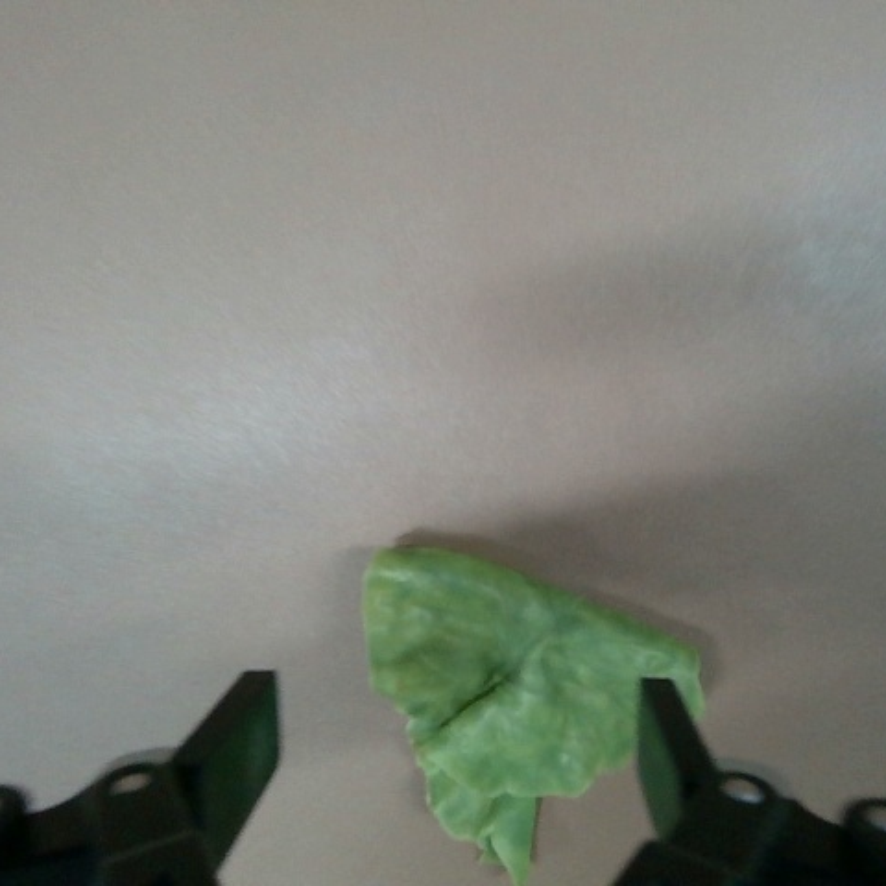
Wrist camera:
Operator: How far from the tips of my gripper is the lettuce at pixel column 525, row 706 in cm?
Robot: 6.0 cm
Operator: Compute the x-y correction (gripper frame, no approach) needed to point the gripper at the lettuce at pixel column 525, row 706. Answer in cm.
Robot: 1.7 cm to the right and 2.1 cm down
